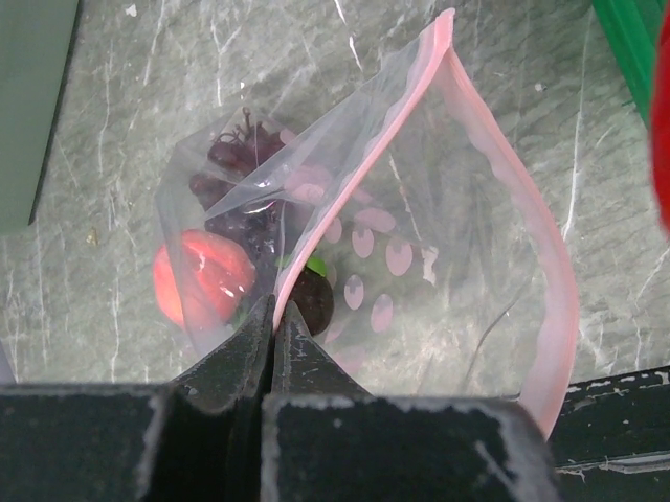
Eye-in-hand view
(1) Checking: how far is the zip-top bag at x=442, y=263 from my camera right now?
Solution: 375 mm
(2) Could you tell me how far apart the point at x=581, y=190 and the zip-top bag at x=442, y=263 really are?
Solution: 112 mm
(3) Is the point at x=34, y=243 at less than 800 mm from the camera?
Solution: yes
